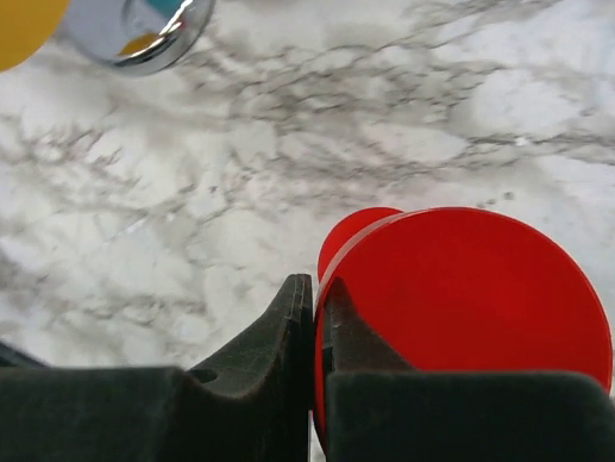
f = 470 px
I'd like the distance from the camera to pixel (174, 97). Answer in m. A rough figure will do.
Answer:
Somewhere near 0.39 metres.
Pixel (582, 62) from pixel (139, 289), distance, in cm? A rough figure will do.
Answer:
Somewhere around 38 centimetres.
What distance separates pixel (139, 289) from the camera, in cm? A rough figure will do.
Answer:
Pixel (139, 289) sits about 41 centimetres away.
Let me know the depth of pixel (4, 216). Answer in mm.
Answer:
The depth is 461 millimetres.
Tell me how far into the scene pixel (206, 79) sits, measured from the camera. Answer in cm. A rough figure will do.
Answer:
Estimated at 38 centimetres.
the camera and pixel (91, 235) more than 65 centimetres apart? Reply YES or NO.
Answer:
NO.
